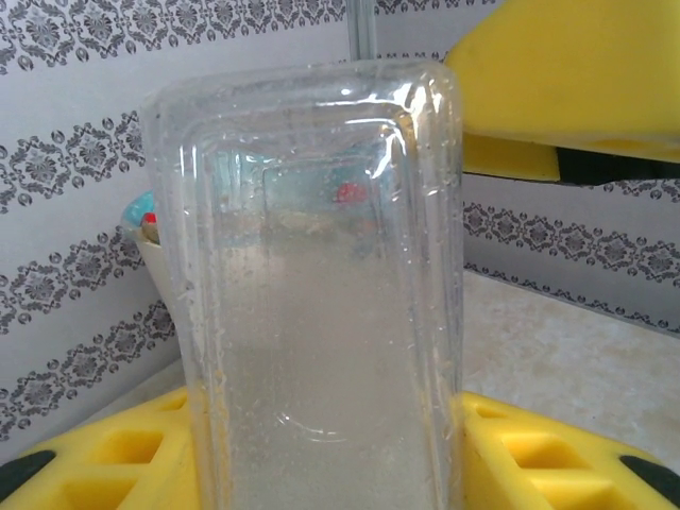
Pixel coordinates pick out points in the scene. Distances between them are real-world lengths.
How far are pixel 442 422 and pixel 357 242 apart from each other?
37mm

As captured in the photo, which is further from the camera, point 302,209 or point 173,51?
point 173,51

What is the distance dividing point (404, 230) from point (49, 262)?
0.569m

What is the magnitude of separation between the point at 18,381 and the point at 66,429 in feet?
0.345

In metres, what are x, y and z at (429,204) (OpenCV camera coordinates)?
(0.017, -0.009, 0.073)

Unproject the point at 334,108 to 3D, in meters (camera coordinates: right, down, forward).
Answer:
(0.000, -0.026, 0.071)

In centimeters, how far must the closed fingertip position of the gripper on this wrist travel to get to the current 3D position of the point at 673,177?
12.7

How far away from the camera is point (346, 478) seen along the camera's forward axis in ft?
0.257

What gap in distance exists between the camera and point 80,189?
51.6 centimetres

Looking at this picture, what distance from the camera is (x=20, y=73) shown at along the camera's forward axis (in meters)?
0.443

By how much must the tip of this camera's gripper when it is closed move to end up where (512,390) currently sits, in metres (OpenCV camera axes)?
(0.235, 0.138, 0.450)

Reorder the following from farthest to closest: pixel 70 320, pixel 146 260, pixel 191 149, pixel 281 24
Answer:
pixel 281 24 → pixel 70 320 → pixel 146 260 → pixel 191 149

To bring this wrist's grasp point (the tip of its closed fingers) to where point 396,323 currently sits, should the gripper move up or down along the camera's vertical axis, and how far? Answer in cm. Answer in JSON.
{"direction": "up", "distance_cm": 2.3}

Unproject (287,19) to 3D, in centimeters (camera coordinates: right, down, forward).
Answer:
(-7.4, -38.8, 67.3)

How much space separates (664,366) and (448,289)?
64.7 cm

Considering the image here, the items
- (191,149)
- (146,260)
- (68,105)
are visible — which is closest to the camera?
(191,149)

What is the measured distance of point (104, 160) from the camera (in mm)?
529

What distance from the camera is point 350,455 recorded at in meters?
0.078

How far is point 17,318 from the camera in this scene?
0.501 metres

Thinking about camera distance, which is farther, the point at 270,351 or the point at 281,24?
the point at 281,24

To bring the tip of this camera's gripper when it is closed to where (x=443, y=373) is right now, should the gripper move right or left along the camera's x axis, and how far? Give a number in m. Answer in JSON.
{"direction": "right", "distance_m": 0.020}

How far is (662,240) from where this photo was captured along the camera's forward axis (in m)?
0.612

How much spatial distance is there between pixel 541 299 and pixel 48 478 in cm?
74.8

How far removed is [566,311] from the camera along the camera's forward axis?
663 mm

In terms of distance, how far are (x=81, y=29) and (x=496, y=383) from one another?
0.671 m

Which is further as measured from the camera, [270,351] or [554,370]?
[554,370]

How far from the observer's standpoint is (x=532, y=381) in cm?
55.2
